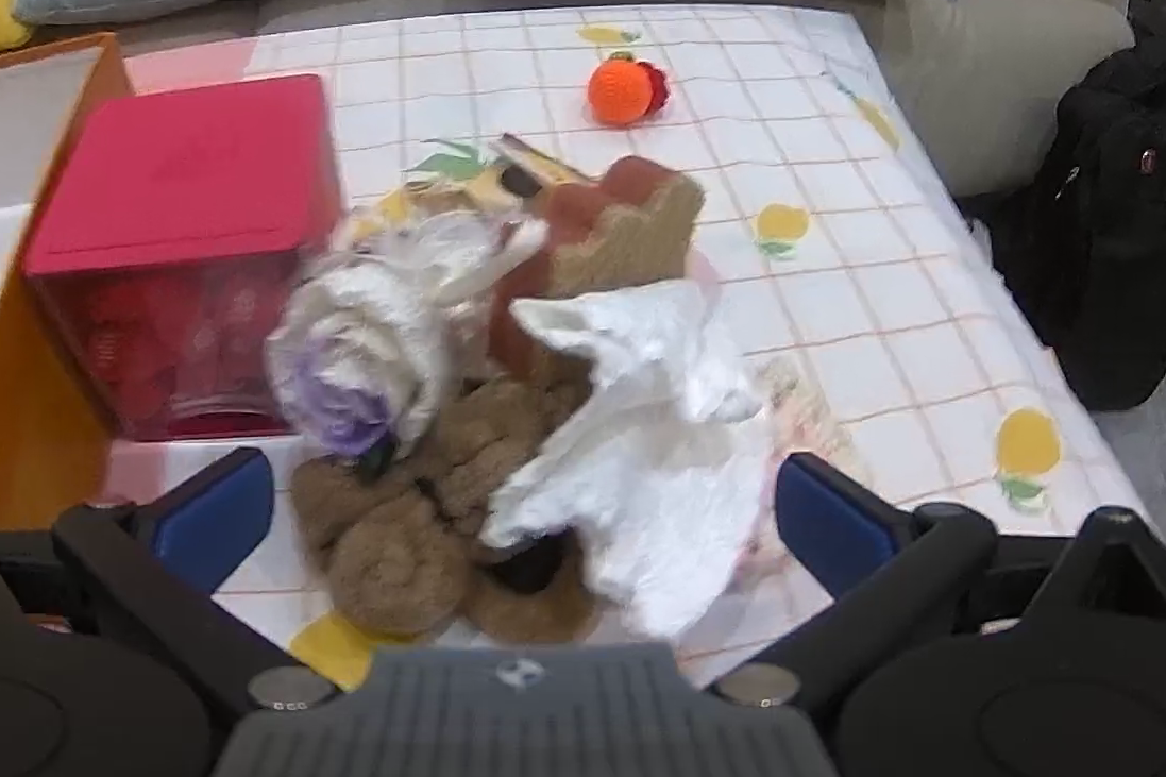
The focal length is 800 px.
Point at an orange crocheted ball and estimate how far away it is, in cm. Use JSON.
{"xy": [619, 91], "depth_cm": 50.7}
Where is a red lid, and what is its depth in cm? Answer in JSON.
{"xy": [205, 173], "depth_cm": 30.3}
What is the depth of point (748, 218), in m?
0.459
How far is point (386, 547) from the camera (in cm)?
26.6
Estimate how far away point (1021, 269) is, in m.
0.829
